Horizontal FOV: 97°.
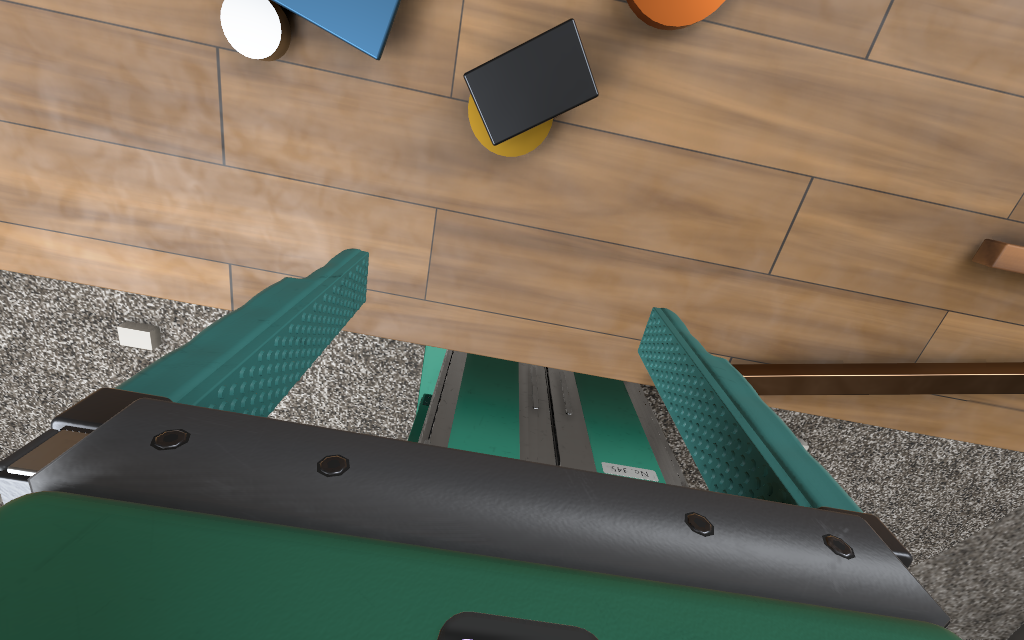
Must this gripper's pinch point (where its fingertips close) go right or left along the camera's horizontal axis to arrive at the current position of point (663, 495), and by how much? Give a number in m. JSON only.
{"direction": "right", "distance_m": 0.027}

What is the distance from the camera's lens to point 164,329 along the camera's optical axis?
1326mm

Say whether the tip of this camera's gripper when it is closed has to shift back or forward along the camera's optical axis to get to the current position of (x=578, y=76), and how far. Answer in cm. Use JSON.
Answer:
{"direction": "forward", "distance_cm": 9.5}

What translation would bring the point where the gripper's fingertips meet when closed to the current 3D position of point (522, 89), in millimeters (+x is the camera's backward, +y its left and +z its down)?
(-99, -8, -148)

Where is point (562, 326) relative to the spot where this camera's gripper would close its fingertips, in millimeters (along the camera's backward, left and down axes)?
(-243, -52, 14)

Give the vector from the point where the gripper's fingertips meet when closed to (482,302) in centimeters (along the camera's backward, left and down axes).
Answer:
(-23.3, 2.7, -1.0)

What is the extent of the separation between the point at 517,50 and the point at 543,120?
46 millimetres

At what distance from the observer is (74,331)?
1332 millimetres

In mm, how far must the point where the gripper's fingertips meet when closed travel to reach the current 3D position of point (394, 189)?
241

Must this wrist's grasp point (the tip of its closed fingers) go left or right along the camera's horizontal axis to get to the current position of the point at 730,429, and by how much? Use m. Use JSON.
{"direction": "right", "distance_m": 0.063}

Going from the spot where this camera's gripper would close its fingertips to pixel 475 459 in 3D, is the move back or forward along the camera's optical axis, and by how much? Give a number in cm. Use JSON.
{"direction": "back", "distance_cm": 13.2}

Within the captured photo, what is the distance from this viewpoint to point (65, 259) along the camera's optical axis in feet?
1.40

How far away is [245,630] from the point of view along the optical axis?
46 mm

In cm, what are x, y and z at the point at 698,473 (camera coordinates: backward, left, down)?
(-152.5, -62.7, 51.6)

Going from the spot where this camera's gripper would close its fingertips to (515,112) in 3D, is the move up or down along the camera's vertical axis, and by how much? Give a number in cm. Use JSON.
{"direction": "up", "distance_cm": 13.6}

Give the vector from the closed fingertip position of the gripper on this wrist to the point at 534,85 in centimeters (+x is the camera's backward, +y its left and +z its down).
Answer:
(-9.8, -1.7, -15.1)

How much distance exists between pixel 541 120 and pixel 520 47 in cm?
4.6

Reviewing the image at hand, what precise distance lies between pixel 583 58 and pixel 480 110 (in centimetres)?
7.6

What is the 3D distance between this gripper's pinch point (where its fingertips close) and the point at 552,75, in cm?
18.5

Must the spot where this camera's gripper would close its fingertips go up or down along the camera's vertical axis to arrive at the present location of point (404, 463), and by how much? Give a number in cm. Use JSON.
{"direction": "down", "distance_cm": 3.0}
